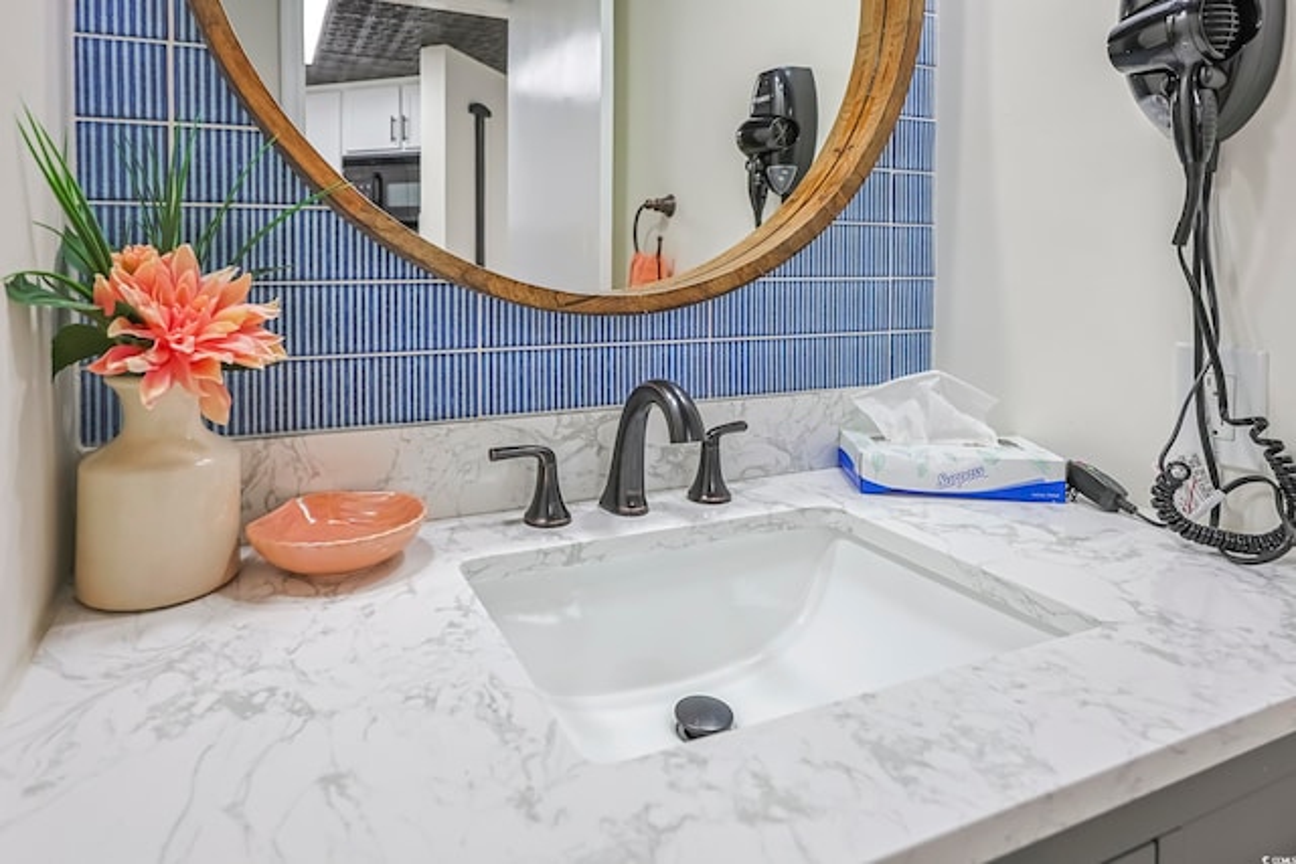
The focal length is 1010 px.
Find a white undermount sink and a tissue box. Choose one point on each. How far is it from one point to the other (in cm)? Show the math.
White undermount sink: at (744, 620), depth ≈ 89.5 cm
Tissue box: at (954, 468), depth ≈ 95.6 cm
Offset in the image plane ≈ 24.3 cm
Depth offset = 95.6 - 89.5 = 6.1 cm
Straight-line distance = √(offset in the image plane² + depth offset²) = √(24.3² + 6.1²) = 25.1 cm
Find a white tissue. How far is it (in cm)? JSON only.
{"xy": [930, 409], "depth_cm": 102.5}
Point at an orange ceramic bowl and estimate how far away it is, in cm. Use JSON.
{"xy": [337, 531], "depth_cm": 79.1}
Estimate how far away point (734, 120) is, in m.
1.060
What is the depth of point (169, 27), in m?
0.781
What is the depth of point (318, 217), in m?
0.833
